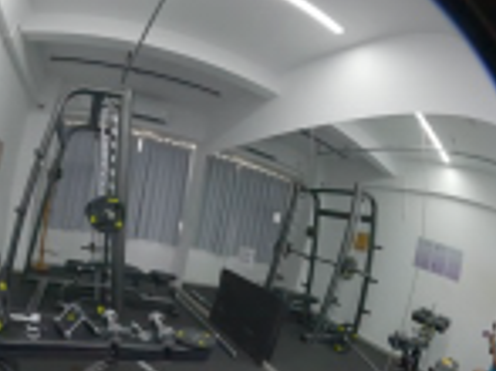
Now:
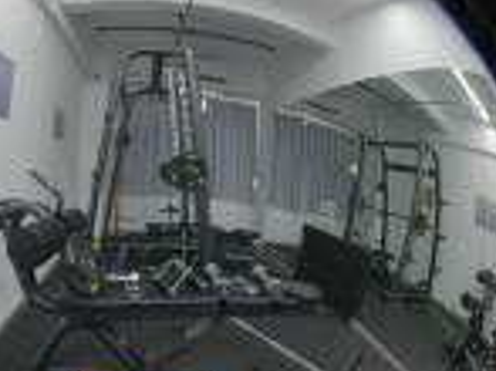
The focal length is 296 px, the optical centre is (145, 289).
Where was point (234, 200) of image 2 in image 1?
[158, 241]
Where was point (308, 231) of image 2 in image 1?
[226, 274]
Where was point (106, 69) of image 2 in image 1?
[51, 100]
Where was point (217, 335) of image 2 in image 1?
out of view
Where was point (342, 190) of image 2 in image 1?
[270, 235]
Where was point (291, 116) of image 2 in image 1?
[226, 160]
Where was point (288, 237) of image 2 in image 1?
[208, 279]
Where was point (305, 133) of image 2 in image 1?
[237, 178]
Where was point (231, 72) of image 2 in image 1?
[172, 114]
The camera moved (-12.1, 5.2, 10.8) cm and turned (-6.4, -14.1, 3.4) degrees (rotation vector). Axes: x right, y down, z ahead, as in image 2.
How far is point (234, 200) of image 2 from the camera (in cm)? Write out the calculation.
Same point in image 1: (158, 241)
Lens distortion: too large to triangulate
Depth ≈ 493.2 cm
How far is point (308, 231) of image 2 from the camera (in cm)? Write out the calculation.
Same point in image 1: (226, 274)
Lens distortion: too large to triangulate
Depth ≈ 313.0 cm
